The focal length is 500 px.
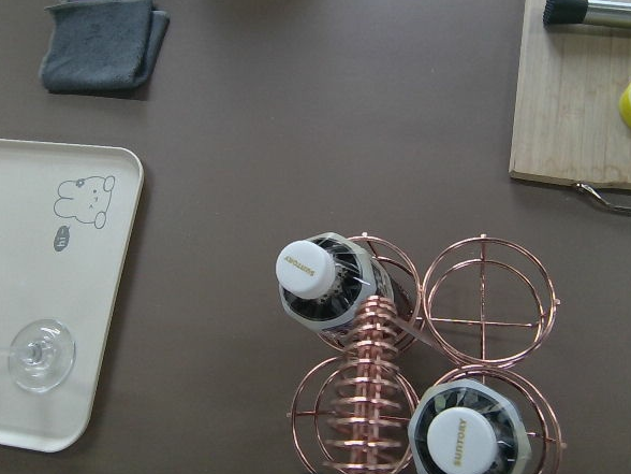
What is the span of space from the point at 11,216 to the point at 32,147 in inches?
3.26

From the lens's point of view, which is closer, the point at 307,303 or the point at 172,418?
the point at 307,303

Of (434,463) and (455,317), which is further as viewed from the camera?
(455,317)

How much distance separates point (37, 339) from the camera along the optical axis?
0.51 m

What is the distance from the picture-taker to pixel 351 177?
0.52 metres

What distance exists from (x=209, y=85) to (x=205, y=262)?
0.21 metres

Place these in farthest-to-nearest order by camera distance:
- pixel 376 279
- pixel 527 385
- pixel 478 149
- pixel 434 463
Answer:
pixel 478 149, pixel 527 385, pixel 376 279, pixel 434 463

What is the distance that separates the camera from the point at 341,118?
542 millimetres

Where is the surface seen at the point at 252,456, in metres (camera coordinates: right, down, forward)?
(-0.058, 0.201, 0.460)

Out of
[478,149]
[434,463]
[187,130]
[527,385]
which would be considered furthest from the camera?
[187,130]

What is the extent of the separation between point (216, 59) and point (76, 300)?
1.010ft

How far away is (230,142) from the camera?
549 mm

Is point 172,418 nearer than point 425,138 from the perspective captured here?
Yes

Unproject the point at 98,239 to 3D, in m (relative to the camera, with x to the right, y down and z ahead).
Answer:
(-0.231, 0.002, 0.533)

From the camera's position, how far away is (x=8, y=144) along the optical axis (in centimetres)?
57.6

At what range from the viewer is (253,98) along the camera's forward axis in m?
0.56

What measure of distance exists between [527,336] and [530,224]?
0.11 meters

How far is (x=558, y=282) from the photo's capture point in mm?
472

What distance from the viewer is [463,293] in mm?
479

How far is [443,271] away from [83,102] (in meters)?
0.45

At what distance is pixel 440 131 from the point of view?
0.53 m

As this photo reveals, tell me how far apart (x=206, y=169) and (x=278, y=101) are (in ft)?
0.36

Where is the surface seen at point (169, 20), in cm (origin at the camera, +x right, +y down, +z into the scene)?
(-17.6, -25.9, 59.8)
